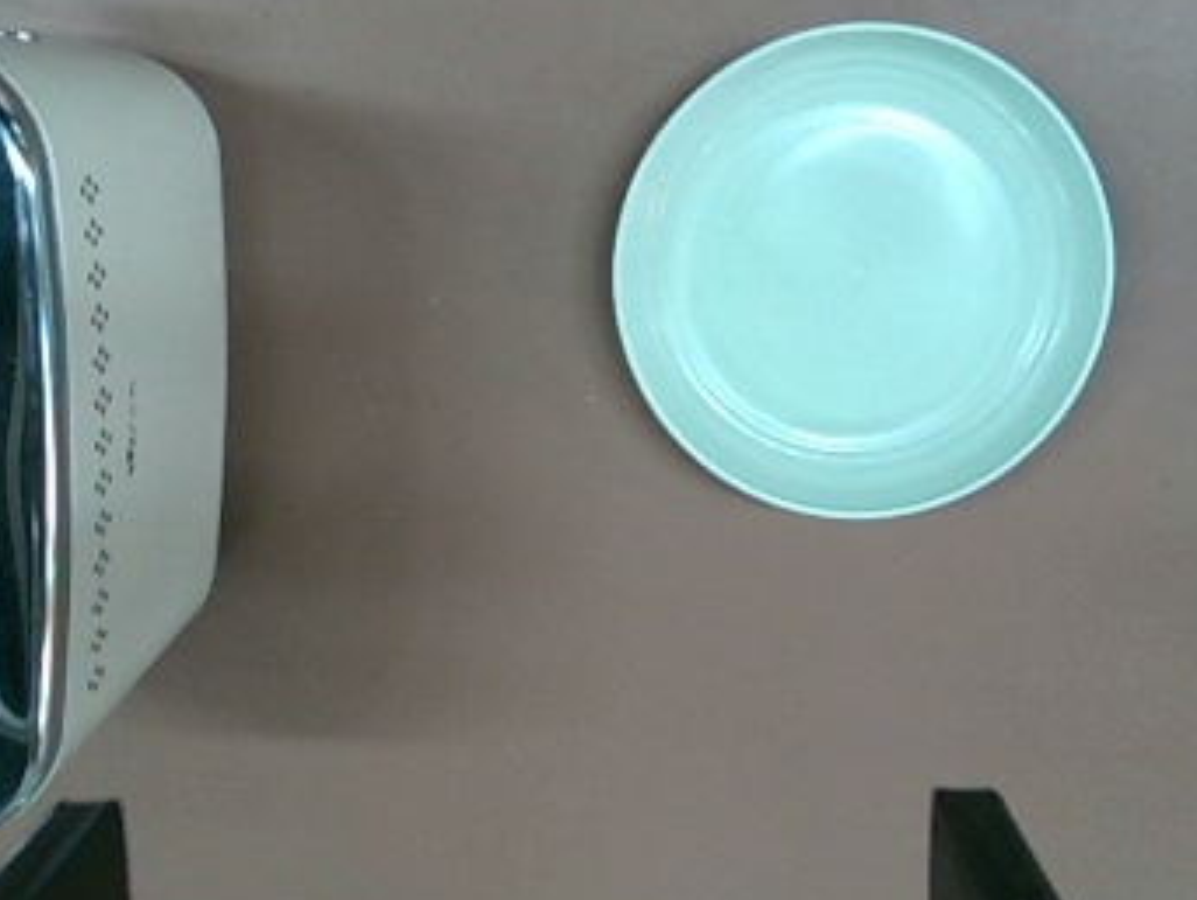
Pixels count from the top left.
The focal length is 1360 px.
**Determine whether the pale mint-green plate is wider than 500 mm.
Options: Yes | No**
No

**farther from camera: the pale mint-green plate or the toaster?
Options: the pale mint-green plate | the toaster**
the pale mint-green plate

